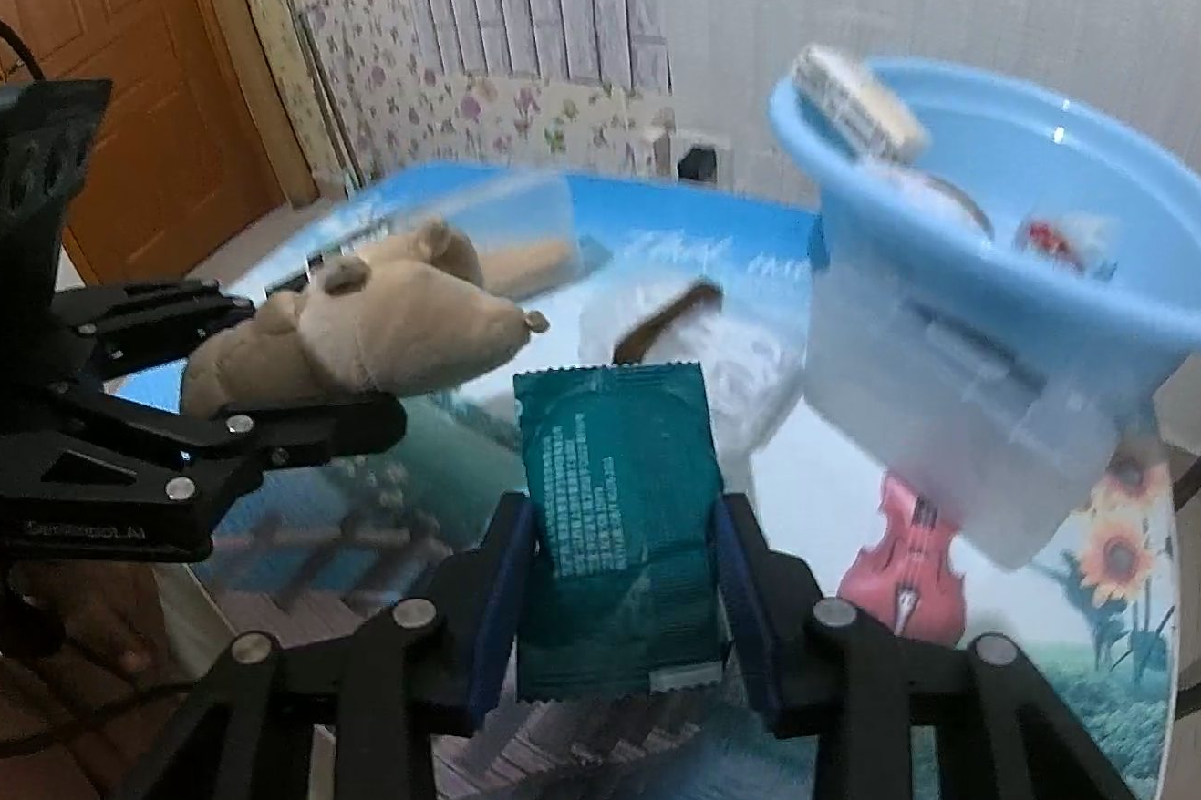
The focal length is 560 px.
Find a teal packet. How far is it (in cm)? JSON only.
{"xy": [623, 479], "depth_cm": 12.2}
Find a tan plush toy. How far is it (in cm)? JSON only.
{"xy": [395, 323], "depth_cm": 13.5}
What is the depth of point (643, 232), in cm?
32.8
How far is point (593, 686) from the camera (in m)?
0.100
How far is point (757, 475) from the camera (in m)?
0.196
